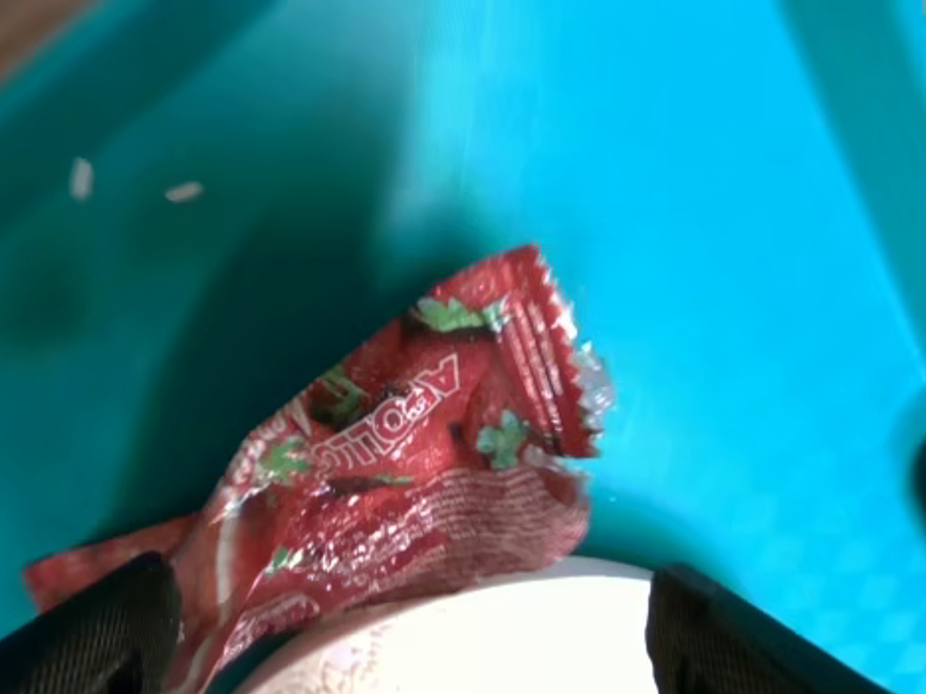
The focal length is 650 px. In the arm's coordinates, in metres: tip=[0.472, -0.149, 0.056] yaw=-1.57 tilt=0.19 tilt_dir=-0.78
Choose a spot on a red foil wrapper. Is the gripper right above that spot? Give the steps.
Red foil wrapper: pixel (399, 494)
Going straight down, the gripper lands at: (395, 508)
Offset right in the picture: about 0.001 m
Offset up in the picture: about 0.003 m
Picture right, in the arm's axes = (cos(yaw), sin(yaw)) = (cos(-1.57), sin(-1.57)) = (0.001, -1.000)
Picture up, in the arm's axes = (-sin(yaw), cos(yaw)) = (1.000, 0.001)
Move = offset right * picture right + offset up * picture up = 0.001 * (0.001, -1.000) + 0.003 * (1.000, 0.001) = (0.003, -0.001) m
Target = tip + move = (0.472, -0.149) + (0.003, -0.001) = (0.475, -0.150) m
Distance to move = sqrt(0.003^2 + (-0.001)^2) = 0.003 m
Lined up (within 0.02 m)? 0.003 < 0.02, so yes
